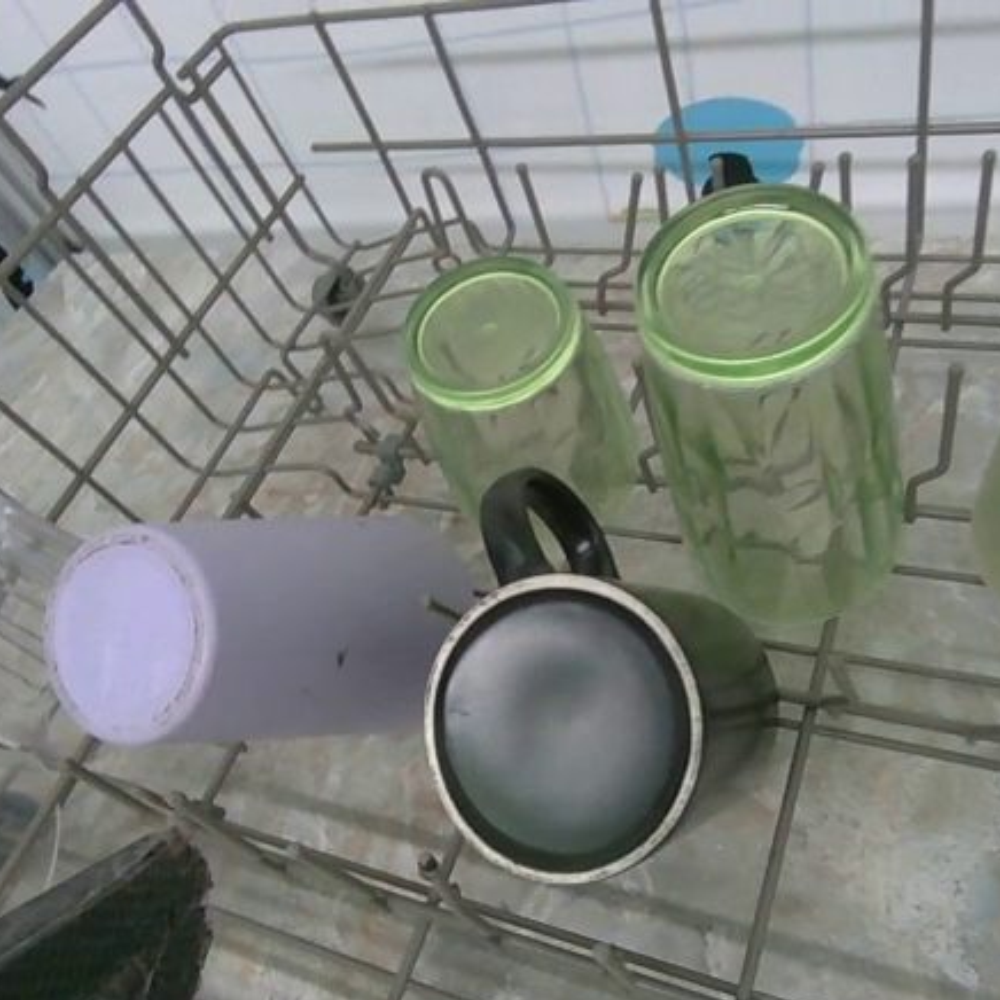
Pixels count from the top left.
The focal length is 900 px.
If the robot picked up the green tumbler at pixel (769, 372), it would carry it to the black handled mug by moving it to the left in the frame.
For the black handled mug versus the green tumbler in the camera frame, the vertical direction is down.
